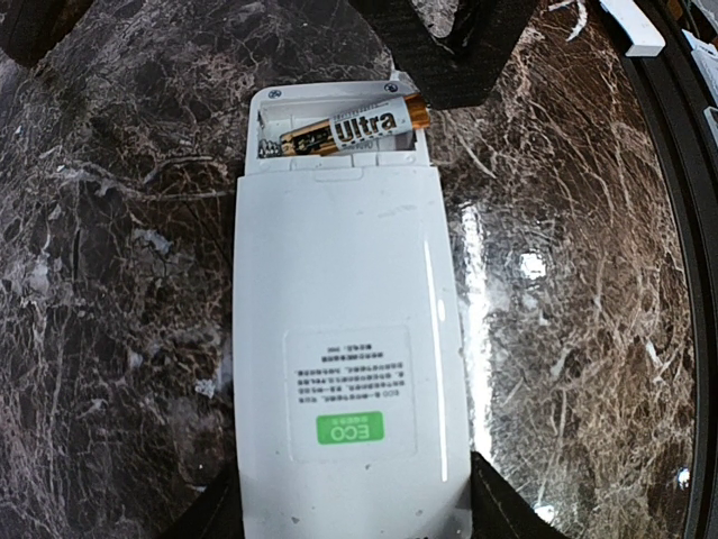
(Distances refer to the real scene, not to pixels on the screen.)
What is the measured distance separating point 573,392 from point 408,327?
0.211ft

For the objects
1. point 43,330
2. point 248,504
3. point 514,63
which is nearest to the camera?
point 248,504

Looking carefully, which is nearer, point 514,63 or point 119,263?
point 119,263

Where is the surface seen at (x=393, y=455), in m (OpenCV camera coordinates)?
(0.008, 0.041, 0.079)

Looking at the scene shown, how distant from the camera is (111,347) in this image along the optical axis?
10.1 cm

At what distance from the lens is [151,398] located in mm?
98

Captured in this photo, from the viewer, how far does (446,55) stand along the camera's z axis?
0.259 ft

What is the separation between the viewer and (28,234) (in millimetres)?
107

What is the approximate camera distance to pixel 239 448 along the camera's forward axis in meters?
0.079

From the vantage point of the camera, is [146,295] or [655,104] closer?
[146,295]

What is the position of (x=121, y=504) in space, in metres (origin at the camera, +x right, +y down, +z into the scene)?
(-0.074, 0.074, 0.089)

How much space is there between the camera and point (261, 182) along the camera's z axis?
97mm

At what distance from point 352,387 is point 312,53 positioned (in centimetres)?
11.8

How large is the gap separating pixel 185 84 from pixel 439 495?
0.155 m

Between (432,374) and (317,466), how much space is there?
0.033 metres

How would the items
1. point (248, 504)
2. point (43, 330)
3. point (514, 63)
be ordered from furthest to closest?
1. point (514, 63)
2. point (43, 330)
3. point (248, 504)

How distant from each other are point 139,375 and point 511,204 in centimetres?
12.8

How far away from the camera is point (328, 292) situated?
0.089 meters

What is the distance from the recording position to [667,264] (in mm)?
117

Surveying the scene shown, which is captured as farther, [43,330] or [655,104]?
[655,104]

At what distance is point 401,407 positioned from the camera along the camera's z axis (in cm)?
8.2

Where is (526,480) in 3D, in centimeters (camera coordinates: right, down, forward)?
(5.1, 6.4, 9.8)
